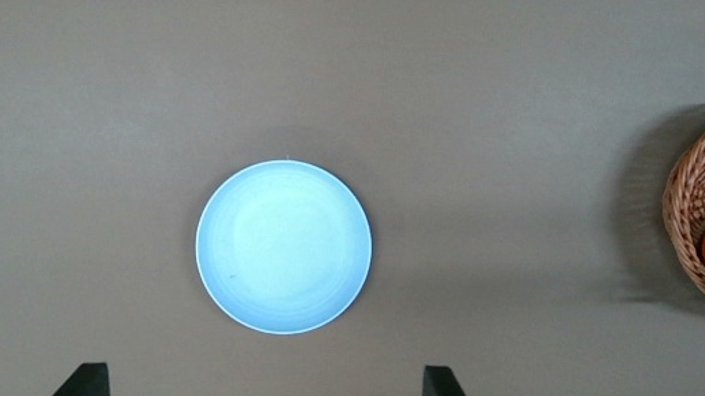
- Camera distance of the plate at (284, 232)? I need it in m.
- about 0.619 m
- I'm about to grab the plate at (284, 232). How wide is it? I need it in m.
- about 0.198 m
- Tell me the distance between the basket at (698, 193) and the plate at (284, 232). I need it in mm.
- about 477 mm
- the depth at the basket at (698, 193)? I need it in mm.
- about 604 mm
